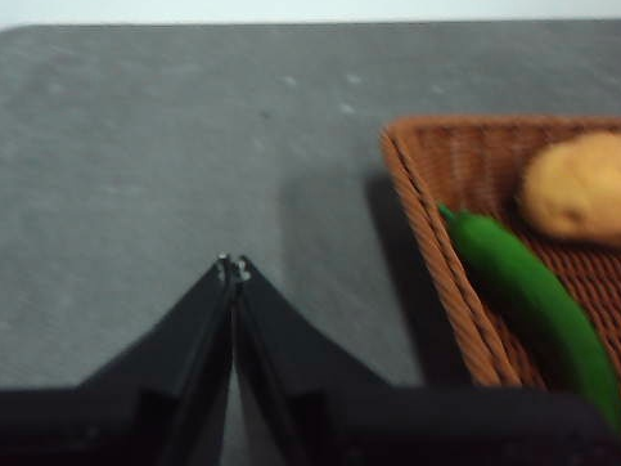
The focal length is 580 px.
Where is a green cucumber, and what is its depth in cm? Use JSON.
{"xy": [534, 299], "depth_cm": 26.8}
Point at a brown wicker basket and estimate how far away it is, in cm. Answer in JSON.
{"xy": [431, 220], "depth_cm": 28.1}
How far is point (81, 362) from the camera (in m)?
0.284
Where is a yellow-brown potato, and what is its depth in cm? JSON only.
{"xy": [581, 188], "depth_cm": 31.3}
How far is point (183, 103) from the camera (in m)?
0.545
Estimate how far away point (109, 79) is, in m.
0.600
